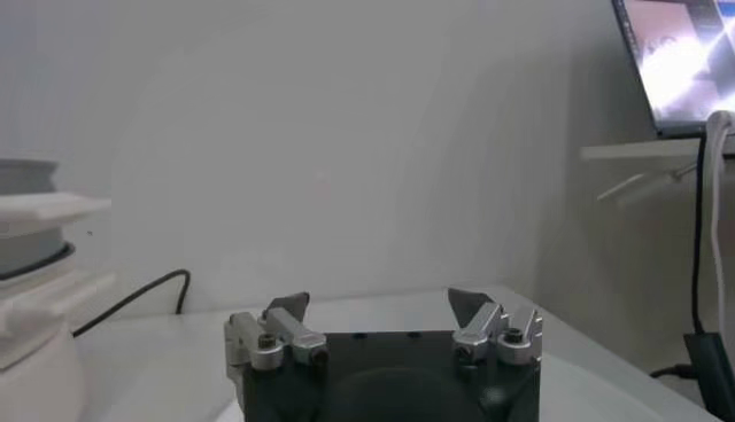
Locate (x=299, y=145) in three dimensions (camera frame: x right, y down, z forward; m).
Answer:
(-0.104, -0.106, 0.554)

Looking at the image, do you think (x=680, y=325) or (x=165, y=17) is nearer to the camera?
(x=165, y=17)

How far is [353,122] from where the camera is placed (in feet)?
1.844

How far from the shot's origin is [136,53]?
500 millimetres

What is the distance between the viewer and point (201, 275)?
0.558m

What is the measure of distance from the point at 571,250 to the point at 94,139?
754 millimetres

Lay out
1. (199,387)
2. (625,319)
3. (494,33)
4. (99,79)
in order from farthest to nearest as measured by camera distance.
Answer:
(625,319), (494,33), (99,79), (199,387)

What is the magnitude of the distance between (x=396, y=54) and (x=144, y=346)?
520 mm

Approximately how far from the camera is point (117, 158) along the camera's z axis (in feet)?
1.696

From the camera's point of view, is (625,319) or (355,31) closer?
(355,31)

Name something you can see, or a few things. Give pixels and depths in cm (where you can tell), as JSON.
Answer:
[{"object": "cable", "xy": [126, 301]}, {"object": "laptop", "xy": [679, 57], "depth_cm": 53.2}]

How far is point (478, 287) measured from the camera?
0.627 metres

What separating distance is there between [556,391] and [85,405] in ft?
1.404

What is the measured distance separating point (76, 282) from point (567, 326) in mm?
505

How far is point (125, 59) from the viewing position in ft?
1.638

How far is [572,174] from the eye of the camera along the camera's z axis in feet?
2.080

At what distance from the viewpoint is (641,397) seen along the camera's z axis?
0.325 m

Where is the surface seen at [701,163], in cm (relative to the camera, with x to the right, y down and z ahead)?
(33.4, -5.5, 37.7)
